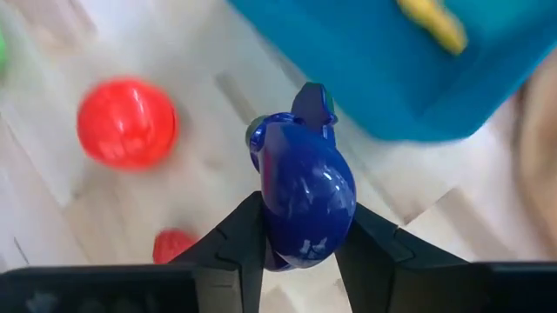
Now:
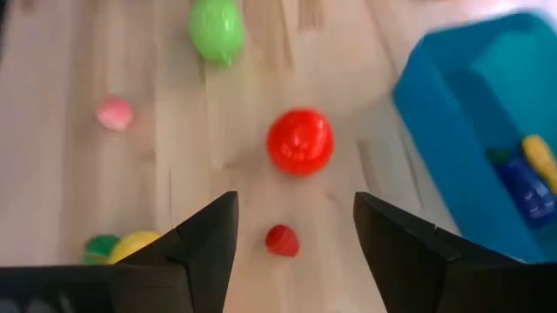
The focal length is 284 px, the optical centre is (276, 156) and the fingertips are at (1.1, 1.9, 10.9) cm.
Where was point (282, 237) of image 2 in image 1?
[163, 247]
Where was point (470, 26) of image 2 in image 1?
out of view
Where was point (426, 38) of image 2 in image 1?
out of view
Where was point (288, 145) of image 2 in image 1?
[109, 141]
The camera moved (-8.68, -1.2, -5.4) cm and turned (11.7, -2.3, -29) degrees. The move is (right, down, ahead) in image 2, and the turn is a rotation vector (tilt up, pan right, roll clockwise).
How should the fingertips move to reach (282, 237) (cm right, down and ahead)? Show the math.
Same point in image 1: (163, 247)
Lens distortion: small
With the camera's turn undone = (163, 247) rotated by (-11.7, 2.3, 29) degrees = (123, 242)
Parallax in x = 123 - 282 = -159 px
Pixels from centre = 123 - 276 = -153 px
Depth = (focal length * move right - pixels from centre * move ahead) / parallax = (284 * (-8.68) - (-153) * (-5.4)) / (-159) = (-2465.12 - 826.2) / (-159) = -3291.32 / (-159) = 20.7 cm
Right of the camera = (x - centre x) * depth / focal length = (282 - 276) * 20.7 / 284 = 0.4 cm
Down from the camera = (y - centre y) * depth / focal length = (237 - 156) * 20.7 / 284 = 5.9 cm
From the fingertips = (right, down, depth) - fingertips = (0.4, 5.9, 20.7) - (1.1, 1.9, 10.9) = (-0.7, 4.0, 9.8) cm
Between the fingers? no
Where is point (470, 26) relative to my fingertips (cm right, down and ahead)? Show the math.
Same point in image 1: out of view, so can't triangulate
Estimated depth ~ 22.7 cm
Right of the camera ~ 15.7 cm
Down from the camera ~ -10.5 cm
From the fingertips = (right, down, depth) - fingertips = (15.7, -10.5, 22.7) - (1.1, 1.9, 10.9) = (14.6, -12.4, 11.8) cm
Between the fingers? no
